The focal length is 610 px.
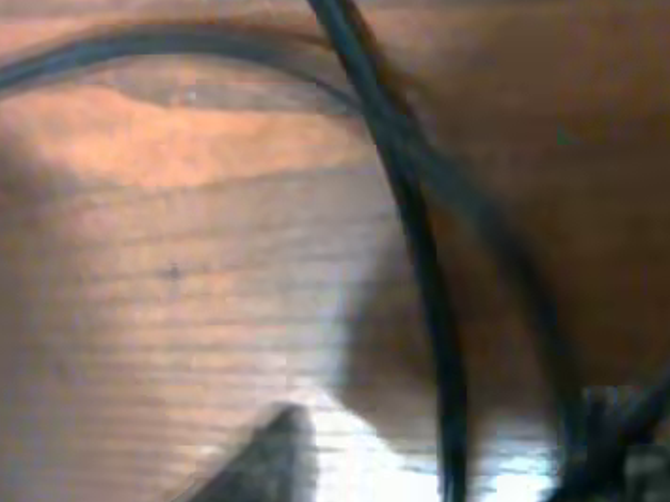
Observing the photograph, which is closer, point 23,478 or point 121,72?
point 121,72

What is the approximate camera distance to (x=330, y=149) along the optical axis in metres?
0.104

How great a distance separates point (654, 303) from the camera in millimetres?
85

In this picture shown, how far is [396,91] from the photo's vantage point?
0.319ft

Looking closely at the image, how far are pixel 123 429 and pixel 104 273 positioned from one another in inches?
1.31

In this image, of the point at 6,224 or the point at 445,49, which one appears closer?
the point at 445,49

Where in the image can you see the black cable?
[648,408]

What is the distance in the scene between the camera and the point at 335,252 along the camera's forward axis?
0.107 metres

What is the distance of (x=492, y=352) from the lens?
0.320 ft

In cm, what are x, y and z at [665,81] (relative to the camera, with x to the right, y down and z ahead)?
(4.6, -2.4, 7.9)

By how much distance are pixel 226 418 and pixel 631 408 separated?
75mm

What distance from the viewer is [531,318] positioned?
94 millimetres

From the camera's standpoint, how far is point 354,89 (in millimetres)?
100

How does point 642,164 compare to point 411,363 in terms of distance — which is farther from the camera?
point 411,363

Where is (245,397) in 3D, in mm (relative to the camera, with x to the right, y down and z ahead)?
(-16, 28, 121)

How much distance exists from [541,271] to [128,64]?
84 mm

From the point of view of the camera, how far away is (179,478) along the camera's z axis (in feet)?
0.432

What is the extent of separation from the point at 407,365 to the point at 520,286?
0.080 ft
